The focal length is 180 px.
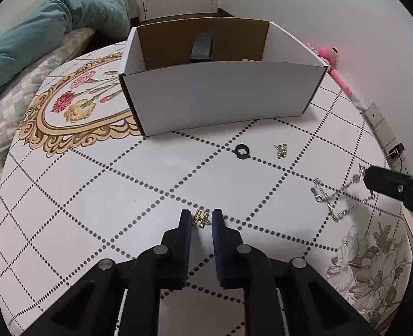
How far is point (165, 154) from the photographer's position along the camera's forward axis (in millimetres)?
152

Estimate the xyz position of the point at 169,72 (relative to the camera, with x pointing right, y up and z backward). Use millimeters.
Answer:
(-24, 63, -106)

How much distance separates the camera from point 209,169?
0.481ft

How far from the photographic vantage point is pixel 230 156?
153 millimetres

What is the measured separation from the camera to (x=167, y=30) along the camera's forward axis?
162 mm

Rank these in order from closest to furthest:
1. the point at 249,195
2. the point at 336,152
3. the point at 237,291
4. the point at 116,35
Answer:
the point at 237,291 → the point at 249,195 → the point at 336,152 → the point at 116,35

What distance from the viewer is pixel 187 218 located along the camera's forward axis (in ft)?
0.368

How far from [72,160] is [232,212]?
0.533ft

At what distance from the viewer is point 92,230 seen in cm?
11.8

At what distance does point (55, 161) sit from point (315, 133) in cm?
28.8

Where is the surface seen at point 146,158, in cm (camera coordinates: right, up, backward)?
(-5.2, 0.8, -15.0)

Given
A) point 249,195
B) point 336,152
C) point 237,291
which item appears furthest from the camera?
point 336,152

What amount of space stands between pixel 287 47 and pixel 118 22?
3.177 ft

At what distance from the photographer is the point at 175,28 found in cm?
16.4

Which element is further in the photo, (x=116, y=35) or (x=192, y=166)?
(x=116, y=35)

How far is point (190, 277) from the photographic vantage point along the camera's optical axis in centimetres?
10.8

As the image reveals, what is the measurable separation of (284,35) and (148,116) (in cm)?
18.3

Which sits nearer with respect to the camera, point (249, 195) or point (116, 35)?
point (249, 195)

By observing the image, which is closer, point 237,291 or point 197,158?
point 237,291

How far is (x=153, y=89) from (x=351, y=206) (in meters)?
0.204

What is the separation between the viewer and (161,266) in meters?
0.068

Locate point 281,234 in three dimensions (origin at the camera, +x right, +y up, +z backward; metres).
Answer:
(0.058, -0.050, -0.124)

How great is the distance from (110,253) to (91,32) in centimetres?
88.5
